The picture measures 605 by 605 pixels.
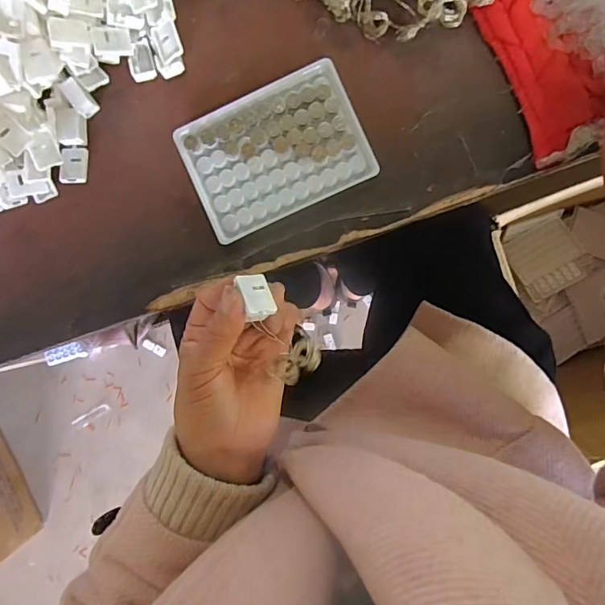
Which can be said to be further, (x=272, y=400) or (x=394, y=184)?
(x=394, y=184)

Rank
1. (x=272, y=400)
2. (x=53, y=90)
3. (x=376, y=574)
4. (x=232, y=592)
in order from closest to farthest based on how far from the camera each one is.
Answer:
(x=376, y=574) < (x=232, y=592) < (x=272, y=400) < (x=53, y=90)

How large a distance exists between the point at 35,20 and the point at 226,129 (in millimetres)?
142

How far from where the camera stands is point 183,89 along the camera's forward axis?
346 millimetres

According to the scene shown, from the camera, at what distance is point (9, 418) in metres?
1.112

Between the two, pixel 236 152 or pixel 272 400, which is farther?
pixel 236 152

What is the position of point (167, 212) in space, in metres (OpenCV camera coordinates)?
(-0.104, -0.069, 0.353)

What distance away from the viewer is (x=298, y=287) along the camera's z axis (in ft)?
2.447

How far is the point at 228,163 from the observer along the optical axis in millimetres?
344

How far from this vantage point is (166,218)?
353mm

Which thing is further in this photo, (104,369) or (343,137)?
(104,369)

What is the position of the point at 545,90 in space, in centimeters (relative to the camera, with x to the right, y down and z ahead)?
(17.4, -15.2, 32.6)

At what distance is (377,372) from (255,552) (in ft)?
0.608

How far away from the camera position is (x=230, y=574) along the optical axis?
9.59 inches

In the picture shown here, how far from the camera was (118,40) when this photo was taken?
1.109 feet

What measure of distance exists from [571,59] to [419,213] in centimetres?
15.0

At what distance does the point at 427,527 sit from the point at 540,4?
355mm

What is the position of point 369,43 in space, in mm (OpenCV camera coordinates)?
(50, -192, 337)

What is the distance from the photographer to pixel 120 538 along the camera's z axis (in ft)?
1.028

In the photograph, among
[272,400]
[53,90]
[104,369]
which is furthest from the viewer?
[104,369]

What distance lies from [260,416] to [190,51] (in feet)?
0.907

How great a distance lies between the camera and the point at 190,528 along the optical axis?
294mm

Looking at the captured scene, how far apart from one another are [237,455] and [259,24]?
0.314 m
